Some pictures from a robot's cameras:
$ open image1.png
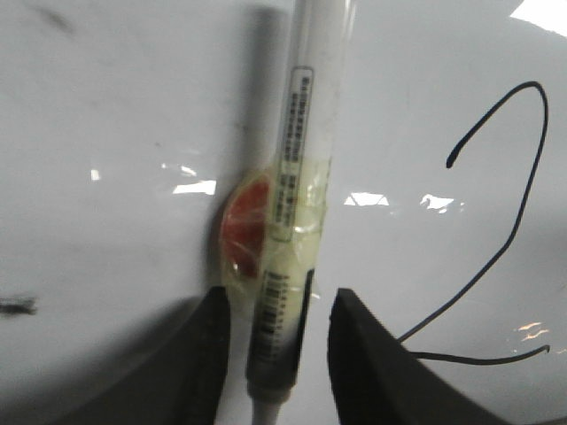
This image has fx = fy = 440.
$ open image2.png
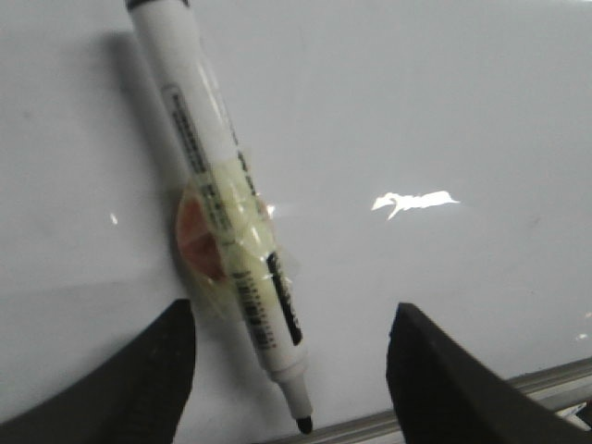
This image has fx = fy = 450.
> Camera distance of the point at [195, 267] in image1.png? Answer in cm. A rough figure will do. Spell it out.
twelve centimetres
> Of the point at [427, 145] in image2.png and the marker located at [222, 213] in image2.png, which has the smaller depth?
the marker located at [222, 213] in image2.png
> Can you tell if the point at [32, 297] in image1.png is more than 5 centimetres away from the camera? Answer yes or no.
yes
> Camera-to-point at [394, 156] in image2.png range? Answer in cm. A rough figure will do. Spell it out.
seventeen centimetres
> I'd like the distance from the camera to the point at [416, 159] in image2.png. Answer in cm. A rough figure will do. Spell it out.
seventeen centimetres
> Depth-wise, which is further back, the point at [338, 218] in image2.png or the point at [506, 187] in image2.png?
the point at [506, 187] in image2.png
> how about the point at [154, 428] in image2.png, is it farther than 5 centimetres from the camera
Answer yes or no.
yes
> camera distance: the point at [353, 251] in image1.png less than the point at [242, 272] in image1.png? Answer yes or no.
no
